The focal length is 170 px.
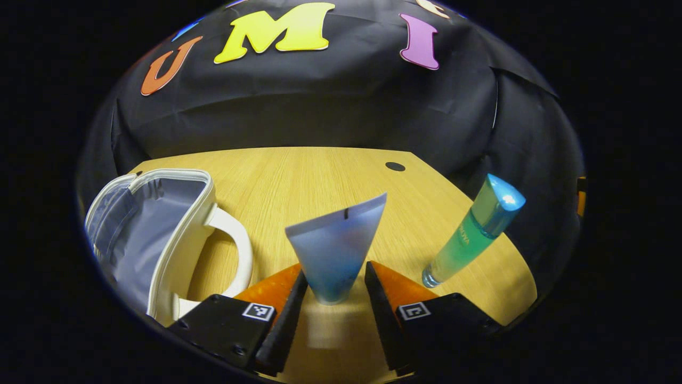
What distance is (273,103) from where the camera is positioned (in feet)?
1.154

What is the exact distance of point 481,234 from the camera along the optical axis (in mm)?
86

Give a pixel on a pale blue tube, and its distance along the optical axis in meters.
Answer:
(338, 245), 0.071 meters

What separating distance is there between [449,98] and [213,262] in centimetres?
70.7

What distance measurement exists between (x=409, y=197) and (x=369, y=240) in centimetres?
23.2

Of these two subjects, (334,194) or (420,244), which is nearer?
(420,244)

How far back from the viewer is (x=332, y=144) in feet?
1.538

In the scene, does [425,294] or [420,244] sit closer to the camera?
[425,294]

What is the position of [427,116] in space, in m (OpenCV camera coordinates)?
(0.288, -0.289, 0.449)

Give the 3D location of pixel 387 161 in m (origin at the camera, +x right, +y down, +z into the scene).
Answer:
(0.120, -0.093, 0.414)

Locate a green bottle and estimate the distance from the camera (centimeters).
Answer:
[471,234], 9.6 centimeters

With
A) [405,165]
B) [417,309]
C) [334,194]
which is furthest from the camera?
[405,165]

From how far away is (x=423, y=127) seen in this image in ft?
1.562

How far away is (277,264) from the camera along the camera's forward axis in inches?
6.10

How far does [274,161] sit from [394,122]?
14.16 inches

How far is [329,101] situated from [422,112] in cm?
30.3

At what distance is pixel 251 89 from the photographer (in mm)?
309

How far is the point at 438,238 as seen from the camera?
20.4cm

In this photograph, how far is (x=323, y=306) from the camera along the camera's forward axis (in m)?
0.123
